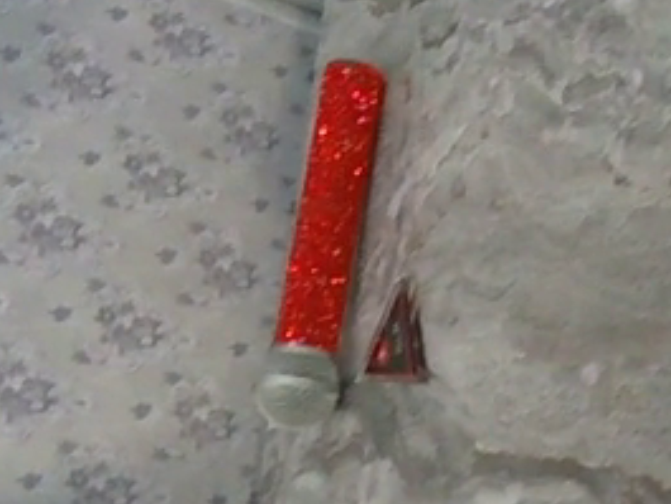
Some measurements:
In this image, the depth of the spot at pixel 284,44 is roughly 0.85 m.
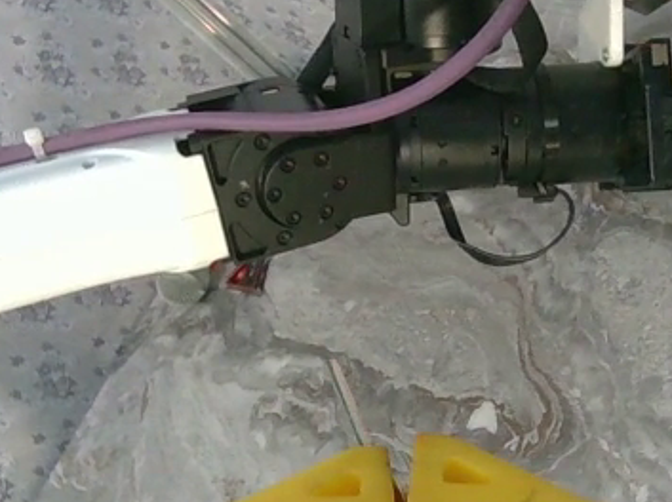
In this image, the depth of the spot at pixel 200,250 is roughly 0.30 m.
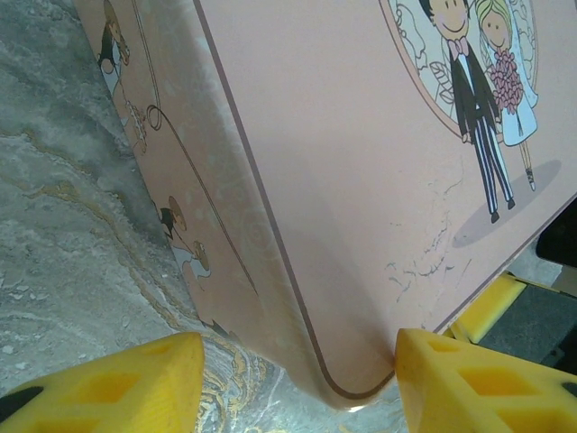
In this image, the depth of the spot at pixel 332,387 is roughly 0.08 m.
